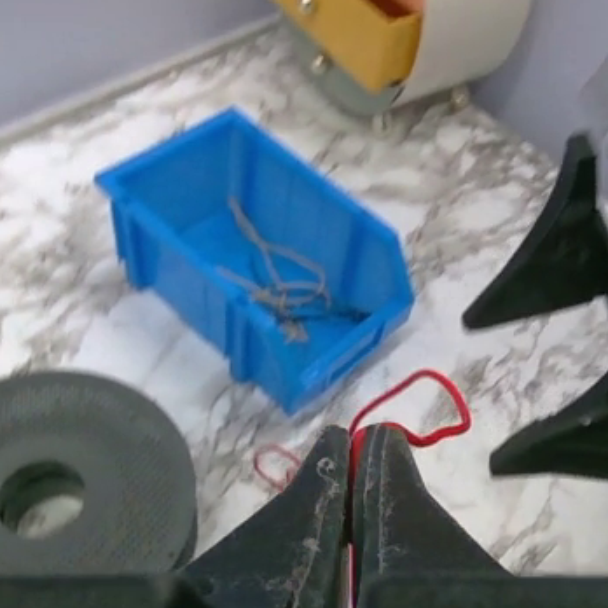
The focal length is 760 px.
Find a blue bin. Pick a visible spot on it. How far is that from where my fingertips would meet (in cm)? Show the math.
Where the fingertips would meet: pixel (364, 443), depth ≈ 14.9 cm
Blue bin: pixel (217, 172), depth ≈ 70.6 cm
Ahead = object depth - fingertip depth = 70.6 - 14.9 = 55.7 cm
Right of the fingertips ≈ -16.5 cm
Down from the fingertips ≈ -18.3 cm
Total distance = sqrt(ahead^2 + right^2 + down^2) = sqrt(55.7^2 + (-16.5)^2 + (-18.3)^2) = 60.9 cm
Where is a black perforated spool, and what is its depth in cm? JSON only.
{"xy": [48, 434], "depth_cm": 52.2}
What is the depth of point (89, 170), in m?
0.758
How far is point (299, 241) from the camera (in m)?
0.711
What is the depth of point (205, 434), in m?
0.620
